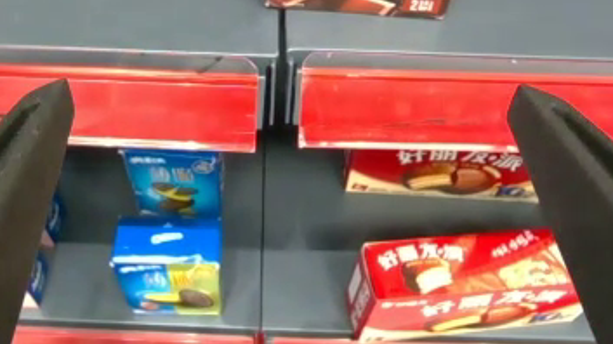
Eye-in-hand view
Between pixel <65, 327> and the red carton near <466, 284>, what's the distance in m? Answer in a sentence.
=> They're about 0.386 m apart.
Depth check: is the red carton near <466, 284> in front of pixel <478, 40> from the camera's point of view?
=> no
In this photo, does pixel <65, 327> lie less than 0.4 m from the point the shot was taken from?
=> no
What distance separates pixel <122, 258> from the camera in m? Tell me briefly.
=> 0.482 m.
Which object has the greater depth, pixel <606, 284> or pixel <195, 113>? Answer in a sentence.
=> Pixel <195, 113> is more distant.
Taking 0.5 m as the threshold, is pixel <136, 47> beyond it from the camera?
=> no
